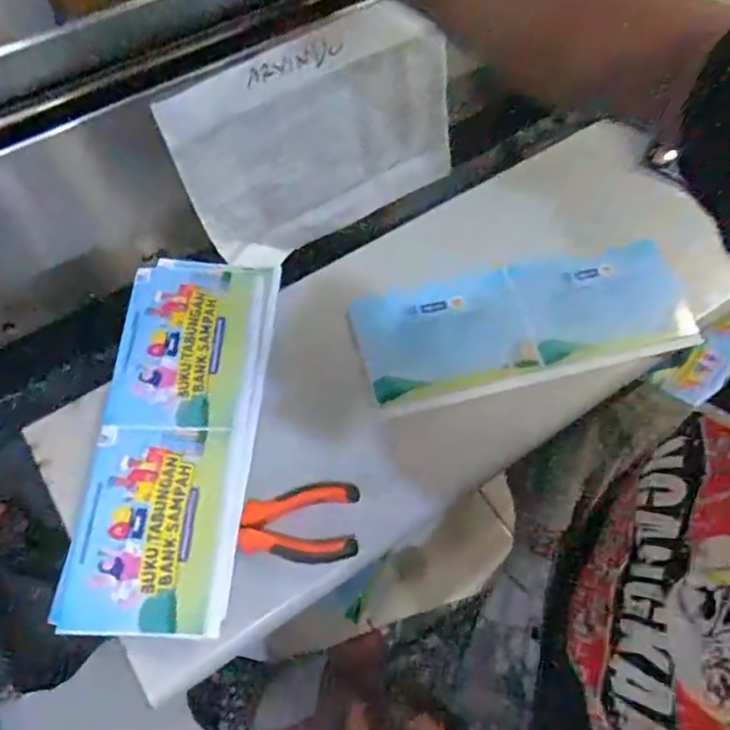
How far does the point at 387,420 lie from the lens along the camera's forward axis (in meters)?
0.519

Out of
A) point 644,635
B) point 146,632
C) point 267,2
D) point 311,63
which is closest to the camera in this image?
point 644,635

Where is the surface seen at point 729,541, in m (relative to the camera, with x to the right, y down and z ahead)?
(0.188, 0.091, 0.314)

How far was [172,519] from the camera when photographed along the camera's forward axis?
46.6cm

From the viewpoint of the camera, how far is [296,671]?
0.589 metres

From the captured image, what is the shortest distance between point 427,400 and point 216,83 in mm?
322

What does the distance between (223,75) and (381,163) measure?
216mm

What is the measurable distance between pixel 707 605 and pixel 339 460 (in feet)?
0.897

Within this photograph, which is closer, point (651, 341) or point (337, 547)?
point (337, 547)

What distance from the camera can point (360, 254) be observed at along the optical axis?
59.2 cm

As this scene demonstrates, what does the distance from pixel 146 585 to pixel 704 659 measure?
0.357 meters

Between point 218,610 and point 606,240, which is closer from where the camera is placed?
point 218,610

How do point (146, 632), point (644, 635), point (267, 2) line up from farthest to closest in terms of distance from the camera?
point (267, 2)
point (146, 632)
point (644, 635)

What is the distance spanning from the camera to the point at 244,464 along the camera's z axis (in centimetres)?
47.5

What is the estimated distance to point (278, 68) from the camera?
53.9 cm

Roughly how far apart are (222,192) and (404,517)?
1.134 ft

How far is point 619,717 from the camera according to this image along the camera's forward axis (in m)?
0.371

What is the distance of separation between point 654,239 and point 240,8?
43.1cm

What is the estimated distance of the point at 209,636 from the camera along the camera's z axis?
428mm

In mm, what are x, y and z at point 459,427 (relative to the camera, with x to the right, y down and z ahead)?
(82, 54, 528)

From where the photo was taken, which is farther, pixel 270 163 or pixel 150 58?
pixel 270 163

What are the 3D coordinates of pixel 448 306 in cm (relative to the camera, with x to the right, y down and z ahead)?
(7.7, -5.4, 56.1)

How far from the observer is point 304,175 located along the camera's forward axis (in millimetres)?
629
